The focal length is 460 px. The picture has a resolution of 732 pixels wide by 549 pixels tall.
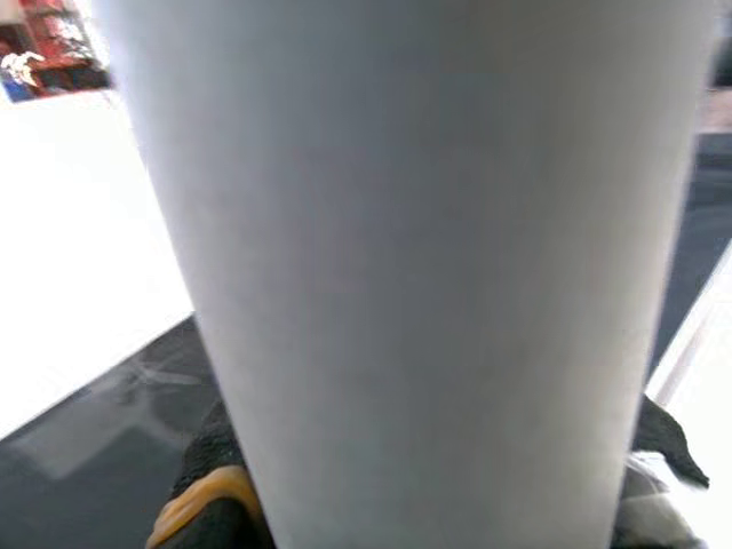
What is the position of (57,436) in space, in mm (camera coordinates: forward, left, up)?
(305, 209, -110)

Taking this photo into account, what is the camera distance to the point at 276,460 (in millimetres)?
61

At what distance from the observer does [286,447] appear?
5.9 centimetres

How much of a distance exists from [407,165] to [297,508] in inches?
1.95

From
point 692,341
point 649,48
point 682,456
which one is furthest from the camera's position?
point 692,341

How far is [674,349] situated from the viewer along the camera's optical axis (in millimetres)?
241

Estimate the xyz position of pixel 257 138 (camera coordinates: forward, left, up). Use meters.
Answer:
(0.044, 0.011, 0.013)

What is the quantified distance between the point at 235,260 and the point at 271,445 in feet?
0.09

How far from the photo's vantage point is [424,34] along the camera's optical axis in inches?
1.54

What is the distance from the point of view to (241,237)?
0.159 feet

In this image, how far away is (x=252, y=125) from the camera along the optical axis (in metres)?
0.04

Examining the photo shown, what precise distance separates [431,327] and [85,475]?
312 mm

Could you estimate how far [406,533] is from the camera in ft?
0.20

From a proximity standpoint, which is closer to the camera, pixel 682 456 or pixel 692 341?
pixel 682 456

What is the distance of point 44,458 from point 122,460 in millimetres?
56

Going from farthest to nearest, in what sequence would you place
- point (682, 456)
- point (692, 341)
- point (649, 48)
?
point (692, 341) → point (682, 456) → point (649, 48)

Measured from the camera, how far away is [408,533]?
6.2 centimetres

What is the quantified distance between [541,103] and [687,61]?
1.6 centimetres

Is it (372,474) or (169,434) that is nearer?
(372,474)

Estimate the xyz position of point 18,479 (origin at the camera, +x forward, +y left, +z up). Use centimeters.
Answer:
(27.9, 21.4, -12.7)

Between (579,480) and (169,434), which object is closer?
(579,480)

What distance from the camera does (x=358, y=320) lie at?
4.8cm

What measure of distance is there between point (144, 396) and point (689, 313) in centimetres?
35.7
